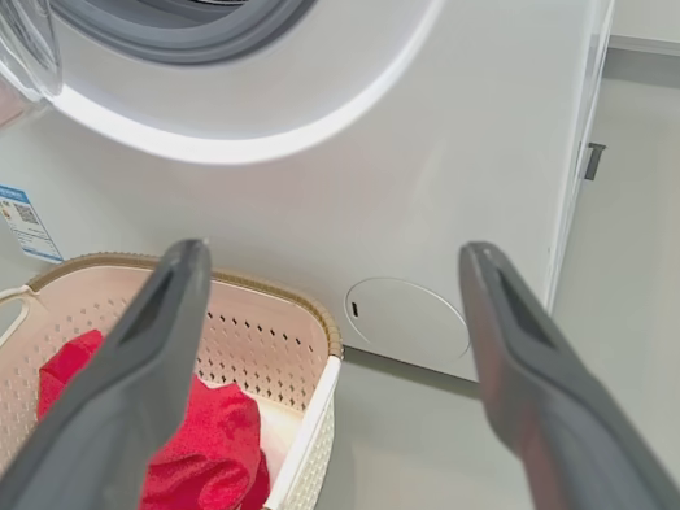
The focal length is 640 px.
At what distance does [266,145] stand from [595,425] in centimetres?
40.2

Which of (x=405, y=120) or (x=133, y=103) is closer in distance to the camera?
(x=405, y=120)

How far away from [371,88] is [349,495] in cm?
31.7

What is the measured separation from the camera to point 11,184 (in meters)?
0.614

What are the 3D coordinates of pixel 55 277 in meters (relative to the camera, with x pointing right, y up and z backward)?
(-0.236, -0.018, -0.521)

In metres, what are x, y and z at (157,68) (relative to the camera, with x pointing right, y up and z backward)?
(-0.136, 0.139, -0.459)

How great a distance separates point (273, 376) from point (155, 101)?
0.240m

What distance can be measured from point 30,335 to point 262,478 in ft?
0.730

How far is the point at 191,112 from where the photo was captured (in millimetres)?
476

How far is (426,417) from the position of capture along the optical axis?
55.9cm

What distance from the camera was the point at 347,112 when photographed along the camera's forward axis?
1.325ft

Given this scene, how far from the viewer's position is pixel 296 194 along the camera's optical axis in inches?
18.38

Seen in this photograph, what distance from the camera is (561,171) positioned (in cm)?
37.5

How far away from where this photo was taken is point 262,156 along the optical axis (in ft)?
1.486

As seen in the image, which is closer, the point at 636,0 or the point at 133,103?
the point at 133,103

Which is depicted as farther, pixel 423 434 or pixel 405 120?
pixel 423 434

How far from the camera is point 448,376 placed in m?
0.584

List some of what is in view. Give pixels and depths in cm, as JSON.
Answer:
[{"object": "blue label", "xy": [21, 218], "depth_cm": 65.0}, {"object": "washing machine", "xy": [465, 73], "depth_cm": 35.0}]
